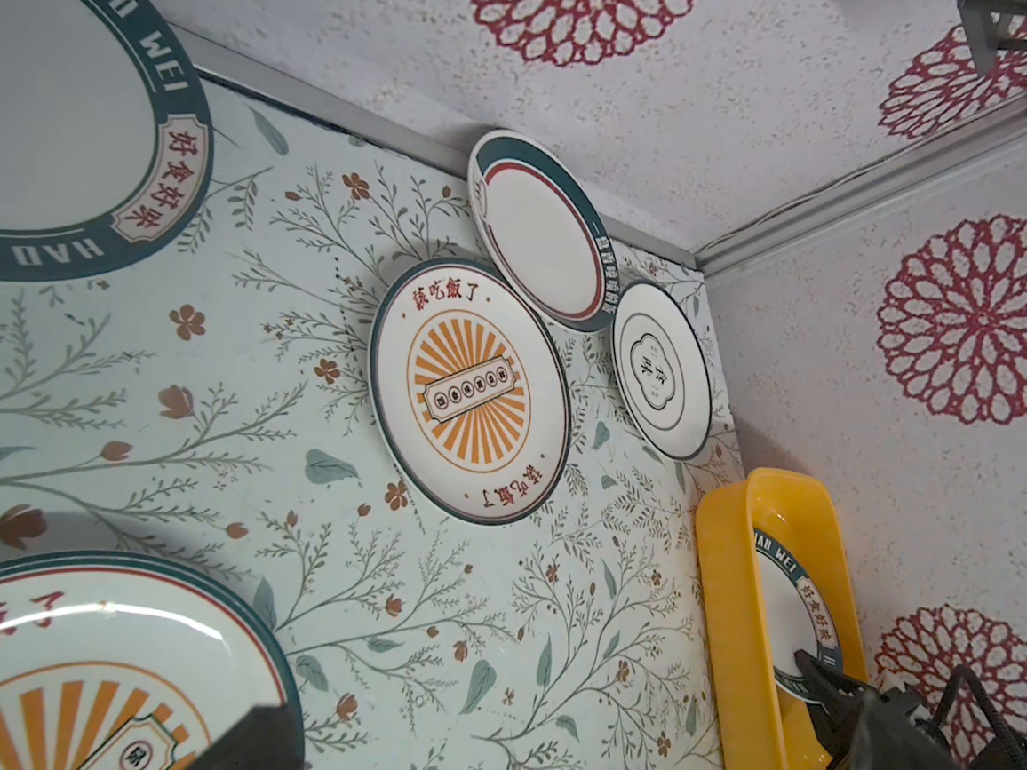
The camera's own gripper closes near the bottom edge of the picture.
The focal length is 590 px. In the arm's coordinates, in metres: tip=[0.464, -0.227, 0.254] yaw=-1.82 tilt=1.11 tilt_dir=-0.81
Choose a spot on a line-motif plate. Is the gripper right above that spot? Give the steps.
Line-motif plate: pixel (465, 375)
Going straight down, the gripper lands at: (128, 699)
Offset right in the image ~ 0.158 m
Offset up in the image ~ 0.192 m
Image right, in the arm's axes = (cos(yaw), sin(yaw)) = (cos(-1.82), sin(-1.82)) = (-0.247, -0.969)
Image up, in the arm's axes = (-sin(yaw), cos(yaw)) = (0.969, -0.247)
Move = offset right * image right + offset up * image up = 0.158 * (-0.247, -0.969) + 0.192 * (0.969, -0.247) = (0.147, -0.201) m
Goal = tip + move = (0.464, -0.227) + (0.147, -0.201) = (0.611, -0.428) m
Length of the move = sqrt(0.147**2 + (-0.201)**2) = 0.249 m
Lined up (within 0.02 m)? 0.249 >= 0.02, so no
